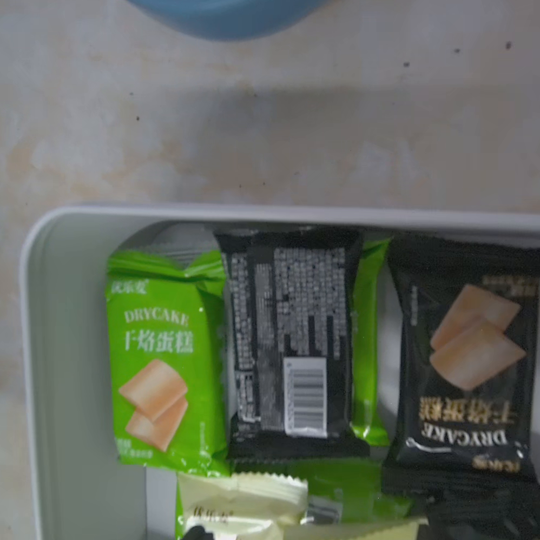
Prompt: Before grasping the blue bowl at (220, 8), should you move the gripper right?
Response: Nope

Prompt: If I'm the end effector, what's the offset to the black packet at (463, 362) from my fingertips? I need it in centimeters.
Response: 4.9 cm to the right / 1.9 cm up / 4.3 cm forward

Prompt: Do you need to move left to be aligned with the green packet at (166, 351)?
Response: Yep

